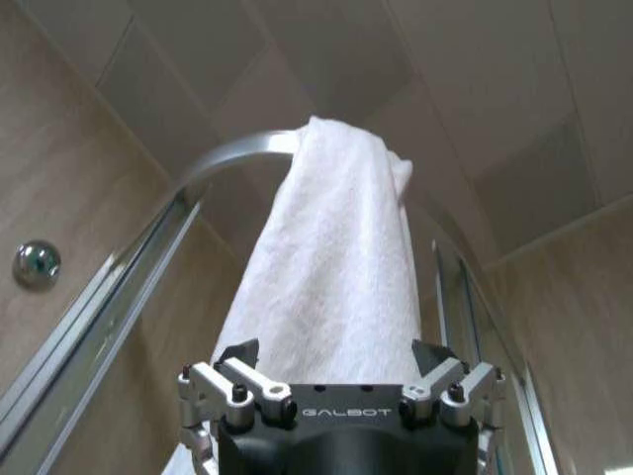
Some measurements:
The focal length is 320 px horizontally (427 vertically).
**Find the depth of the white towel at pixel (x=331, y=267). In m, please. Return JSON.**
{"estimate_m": 0.386}

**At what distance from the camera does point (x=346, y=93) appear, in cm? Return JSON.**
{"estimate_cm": 96.2}

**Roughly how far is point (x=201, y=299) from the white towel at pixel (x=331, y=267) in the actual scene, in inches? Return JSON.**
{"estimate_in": 36.4}

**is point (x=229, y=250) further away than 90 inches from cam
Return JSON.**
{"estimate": false}

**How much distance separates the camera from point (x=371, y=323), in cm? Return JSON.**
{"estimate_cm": 33.7}

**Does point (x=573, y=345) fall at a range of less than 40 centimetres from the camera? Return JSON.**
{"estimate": false}

